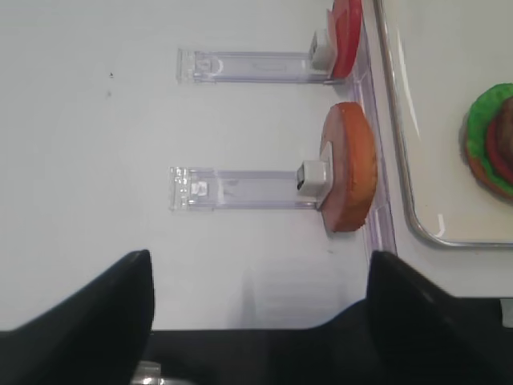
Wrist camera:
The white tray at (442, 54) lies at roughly 401 mm from the camera.
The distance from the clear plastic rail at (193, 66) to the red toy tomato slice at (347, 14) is 149 mm.
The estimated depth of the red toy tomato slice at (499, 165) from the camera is 325 mm.
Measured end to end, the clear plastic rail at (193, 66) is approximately 135 mm.
